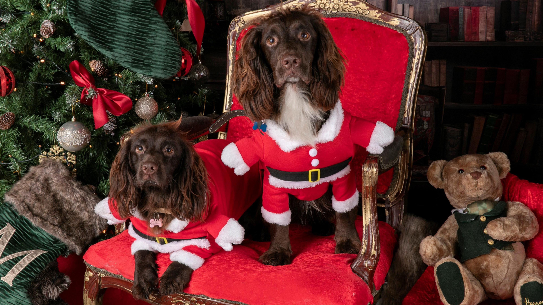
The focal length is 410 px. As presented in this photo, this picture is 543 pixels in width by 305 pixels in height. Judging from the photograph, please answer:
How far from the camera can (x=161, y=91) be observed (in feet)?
7.89

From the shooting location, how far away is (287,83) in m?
1.48

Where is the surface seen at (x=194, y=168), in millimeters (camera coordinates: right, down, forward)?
(-284, 57, 1504)

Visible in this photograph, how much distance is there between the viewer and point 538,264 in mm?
1578

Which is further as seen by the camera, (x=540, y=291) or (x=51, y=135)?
(x=51, y=135)

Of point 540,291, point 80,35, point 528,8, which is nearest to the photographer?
point 540,291

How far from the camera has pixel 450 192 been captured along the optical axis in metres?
1.78

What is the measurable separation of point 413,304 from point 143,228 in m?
1.15

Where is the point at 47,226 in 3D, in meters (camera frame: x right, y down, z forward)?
(-1.12, 0.37, 2.06)

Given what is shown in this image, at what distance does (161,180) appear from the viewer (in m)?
1.43

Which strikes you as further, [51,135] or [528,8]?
[528,8]

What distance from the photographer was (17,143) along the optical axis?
2.13m

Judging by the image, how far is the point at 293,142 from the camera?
1.53 meters

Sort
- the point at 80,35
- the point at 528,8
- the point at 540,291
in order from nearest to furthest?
the point at 540,291 < the point at 80,35 < the point at 528,8

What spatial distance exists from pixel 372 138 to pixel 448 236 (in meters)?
0.61

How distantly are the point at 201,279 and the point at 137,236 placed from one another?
34cm

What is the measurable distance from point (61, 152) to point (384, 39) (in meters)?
1.77

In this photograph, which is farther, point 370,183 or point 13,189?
point 13,189

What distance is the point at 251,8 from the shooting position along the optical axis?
3.21 m

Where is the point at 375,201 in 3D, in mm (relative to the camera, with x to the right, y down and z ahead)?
(402, 190, 1583)

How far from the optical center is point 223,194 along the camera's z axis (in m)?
1.65

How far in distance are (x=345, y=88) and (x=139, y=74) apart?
106cm

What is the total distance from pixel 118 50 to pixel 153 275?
3.42ft
